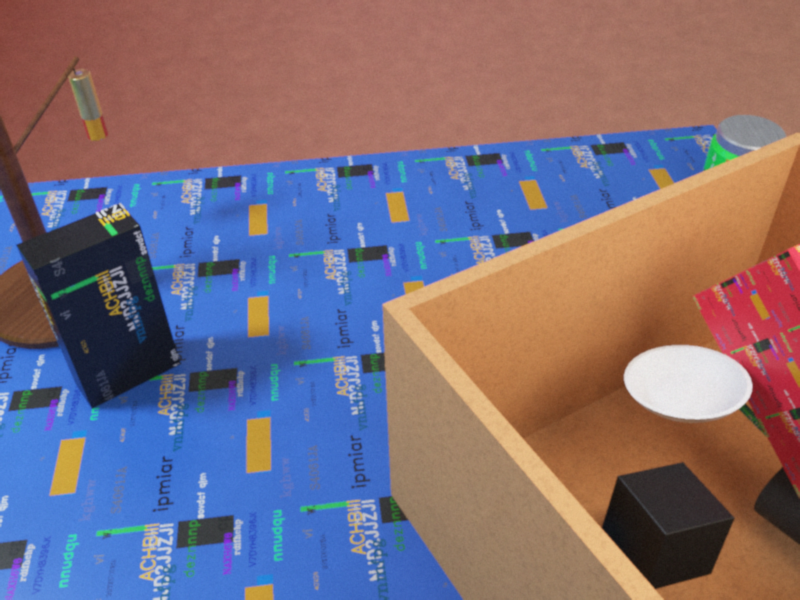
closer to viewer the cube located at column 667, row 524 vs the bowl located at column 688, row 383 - The cube.
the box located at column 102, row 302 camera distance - 28.1 inches.
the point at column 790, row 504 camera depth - 24.4 inches.
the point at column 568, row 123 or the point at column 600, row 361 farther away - The point at column 568, row 123.
